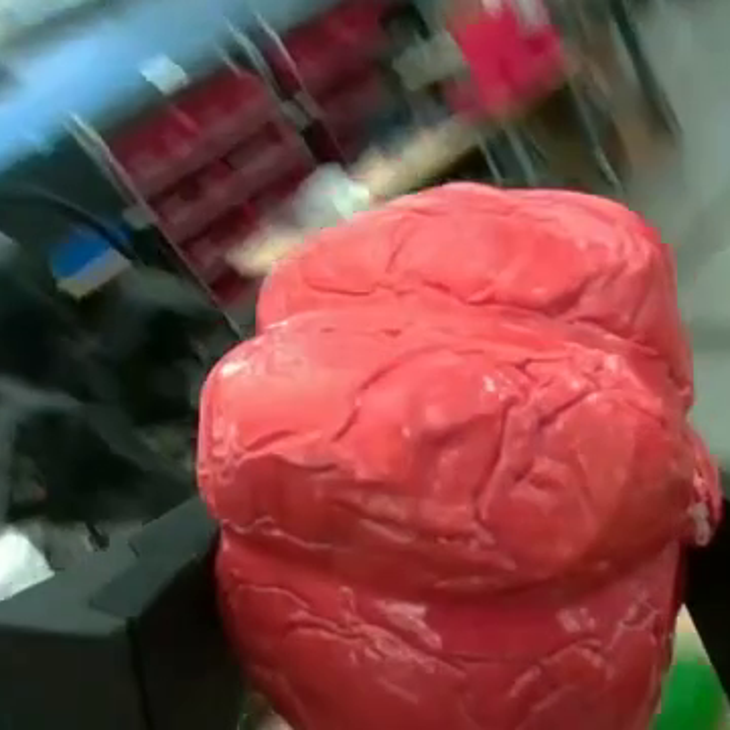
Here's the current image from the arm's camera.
the wrinkled red fruit at [451, 457] less than 2 cm from the end effector fingertips
Yes or no? no
